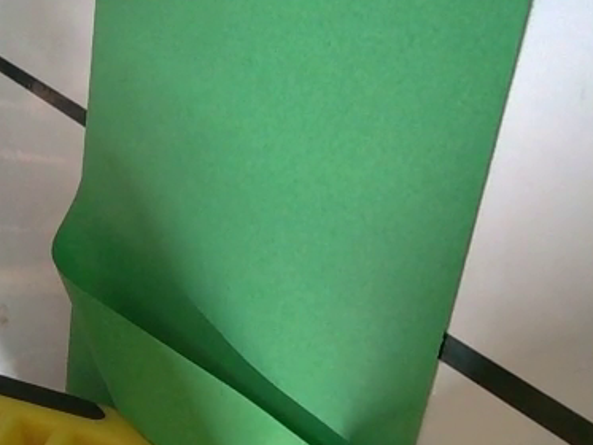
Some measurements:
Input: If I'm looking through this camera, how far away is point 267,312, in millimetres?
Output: Approximately 107 millimetres.
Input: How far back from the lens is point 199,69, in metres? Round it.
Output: About 0.12 metres from the camera.
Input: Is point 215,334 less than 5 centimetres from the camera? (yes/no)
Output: No
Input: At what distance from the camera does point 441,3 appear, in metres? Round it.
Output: The camera is 0.08 metres from point 441,3.
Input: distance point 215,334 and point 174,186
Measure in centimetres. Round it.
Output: About 3 centimetres.
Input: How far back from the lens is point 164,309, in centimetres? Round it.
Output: About 13 centimetres.
